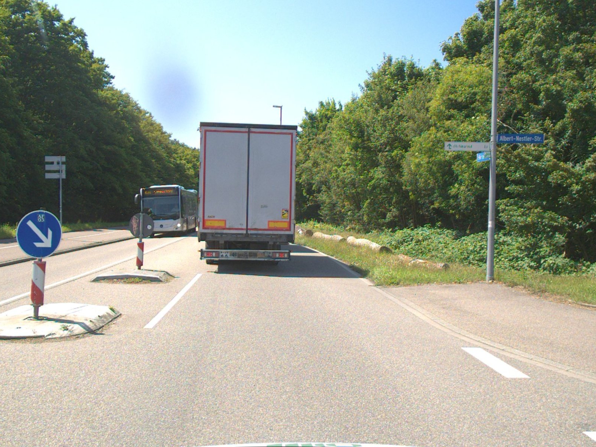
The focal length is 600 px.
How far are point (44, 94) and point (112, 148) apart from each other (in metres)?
8.14

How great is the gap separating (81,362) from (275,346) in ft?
7.37

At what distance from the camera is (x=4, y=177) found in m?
41.5

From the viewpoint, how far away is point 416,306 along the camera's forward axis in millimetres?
10522

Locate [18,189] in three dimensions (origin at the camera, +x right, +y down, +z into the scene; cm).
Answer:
(-2051, -240, 4352)

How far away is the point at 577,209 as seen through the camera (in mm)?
17230

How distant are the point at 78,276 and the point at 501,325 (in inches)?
395

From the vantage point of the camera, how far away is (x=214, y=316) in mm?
9054

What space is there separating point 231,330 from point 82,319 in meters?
1.97

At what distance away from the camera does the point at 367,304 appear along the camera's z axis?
10.7 m

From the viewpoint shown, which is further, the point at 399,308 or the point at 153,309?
the point at 399,308

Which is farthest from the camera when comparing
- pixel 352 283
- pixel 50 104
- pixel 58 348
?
pixel 50 104

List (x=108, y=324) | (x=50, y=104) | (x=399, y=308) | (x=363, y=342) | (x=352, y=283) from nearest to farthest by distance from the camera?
1. (x=363, y=342)
2. (x=108, y=324)
3. (x=399, y=308)
4. (x=352, y=283)
5. (x=50, y=104)

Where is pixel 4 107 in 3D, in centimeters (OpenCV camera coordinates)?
(-2130, -802, 4302)

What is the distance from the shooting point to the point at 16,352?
671cm

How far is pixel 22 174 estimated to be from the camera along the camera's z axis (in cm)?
4370

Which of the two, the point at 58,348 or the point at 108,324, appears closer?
the point at 58,348

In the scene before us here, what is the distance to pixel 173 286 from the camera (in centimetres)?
1279

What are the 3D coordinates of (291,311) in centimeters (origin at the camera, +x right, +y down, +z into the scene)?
(-10, 136, 969)

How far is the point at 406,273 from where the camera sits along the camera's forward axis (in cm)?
1422

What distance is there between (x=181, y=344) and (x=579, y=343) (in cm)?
486

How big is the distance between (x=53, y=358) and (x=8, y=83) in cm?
4067

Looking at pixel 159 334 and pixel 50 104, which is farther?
pixel 50 104
